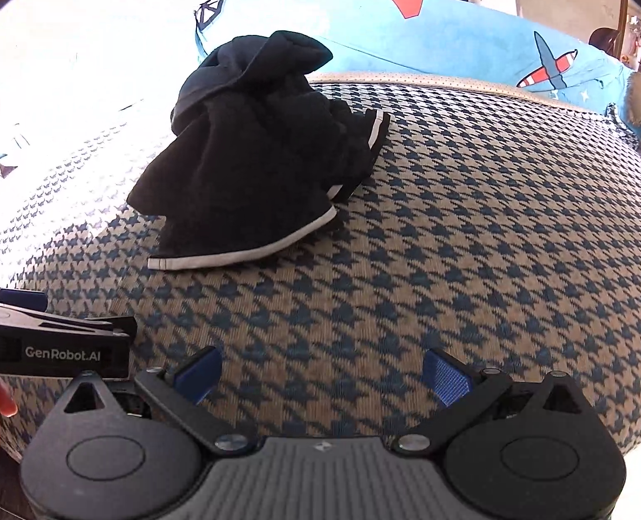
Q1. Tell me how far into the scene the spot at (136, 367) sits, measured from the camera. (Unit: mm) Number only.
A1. 158

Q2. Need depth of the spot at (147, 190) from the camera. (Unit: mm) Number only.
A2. 195

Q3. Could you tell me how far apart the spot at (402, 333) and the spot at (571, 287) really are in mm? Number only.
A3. 141

